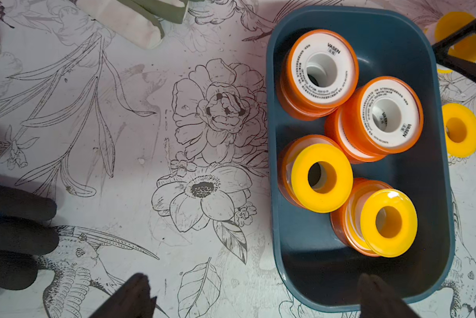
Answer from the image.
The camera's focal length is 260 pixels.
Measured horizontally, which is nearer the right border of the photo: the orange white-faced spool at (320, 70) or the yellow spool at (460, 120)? The yellow spool.
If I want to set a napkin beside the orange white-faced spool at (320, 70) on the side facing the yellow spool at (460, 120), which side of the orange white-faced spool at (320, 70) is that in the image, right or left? Right.
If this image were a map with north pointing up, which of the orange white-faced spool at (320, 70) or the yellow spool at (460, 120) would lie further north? The orange white-faced spool.
